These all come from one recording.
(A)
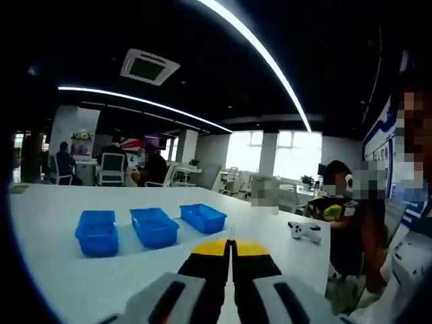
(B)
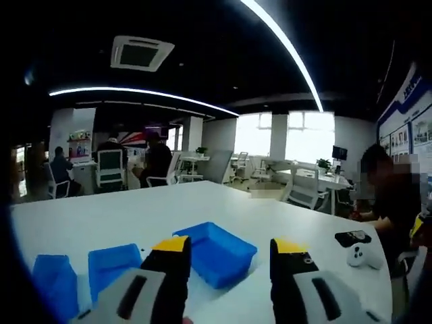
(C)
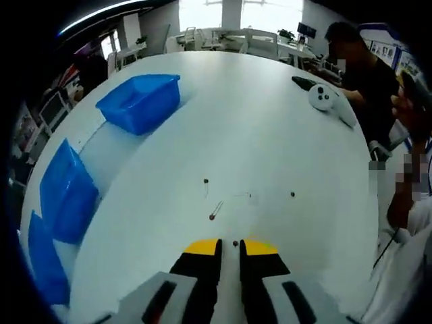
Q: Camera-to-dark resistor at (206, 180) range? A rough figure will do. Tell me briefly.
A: Roughly 154 mm from the viewpoint.
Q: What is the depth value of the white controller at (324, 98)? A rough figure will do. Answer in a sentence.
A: I'd say 223 mm.
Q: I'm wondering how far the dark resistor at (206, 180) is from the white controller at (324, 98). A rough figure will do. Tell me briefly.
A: Roughly 304 mm.
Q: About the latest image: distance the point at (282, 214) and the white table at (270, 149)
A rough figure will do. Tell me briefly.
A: Estimated: 87 mm.
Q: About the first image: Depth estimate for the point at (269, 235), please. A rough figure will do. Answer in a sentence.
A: I'd estimate 505 mm.
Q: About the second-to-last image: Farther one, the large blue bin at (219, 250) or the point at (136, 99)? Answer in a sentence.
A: The point at (136, 99) is deeper.
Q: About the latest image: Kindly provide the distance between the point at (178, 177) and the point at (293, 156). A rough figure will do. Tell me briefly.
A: Best guess: 149 mm.
